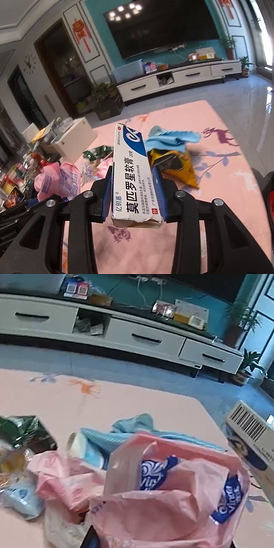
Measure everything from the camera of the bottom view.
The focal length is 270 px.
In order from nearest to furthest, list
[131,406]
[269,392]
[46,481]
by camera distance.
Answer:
[46,481] → [131,406] → [269,392]

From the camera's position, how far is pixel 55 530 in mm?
263

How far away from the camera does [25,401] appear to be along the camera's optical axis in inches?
19.04

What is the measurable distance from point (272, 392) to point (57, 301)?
2.34 meters

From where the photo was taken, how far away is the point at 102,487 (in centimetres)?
28.7

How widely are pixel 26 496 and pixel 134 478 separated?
0.721 ft

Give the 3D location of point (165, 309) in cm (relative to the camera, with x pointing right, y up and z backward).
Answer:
(22.5, 87.0, -219.3)

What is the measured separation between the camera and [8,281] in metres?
1.66

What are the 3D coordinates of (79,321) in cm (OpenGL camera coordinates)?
(-41.4, 65.6, -188.9)

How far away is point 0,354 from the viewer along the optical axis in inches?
64.81

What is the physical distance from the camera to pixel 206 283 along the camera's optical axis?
214.0cm

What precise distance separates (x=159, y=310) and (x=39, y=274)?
100.5 centimetres

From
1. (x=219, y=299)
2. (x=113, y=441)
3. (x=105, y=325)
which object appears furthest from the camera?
(x=219, y=299)

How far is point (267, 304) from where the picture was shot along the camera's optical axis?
7.865 ft

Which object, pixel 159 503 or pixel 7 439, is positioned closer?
pixel 159 503

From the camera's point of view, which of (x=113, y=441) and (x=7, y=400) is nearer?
(x=113, y=441)

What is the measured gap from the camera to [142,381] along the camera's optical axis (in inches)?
73.90

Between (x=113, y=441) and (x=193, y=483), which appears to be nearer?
(x=193, y=483)

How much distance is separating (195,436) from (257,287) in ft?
7.71

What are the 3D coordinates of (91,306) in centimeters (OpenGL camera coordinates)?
(-31.9, 74.1, -181.4)

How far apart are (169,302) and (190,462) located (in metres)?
2.31

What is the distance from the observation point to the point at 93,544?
9.0 cm

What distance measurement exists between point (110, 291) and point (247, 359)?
1466mm
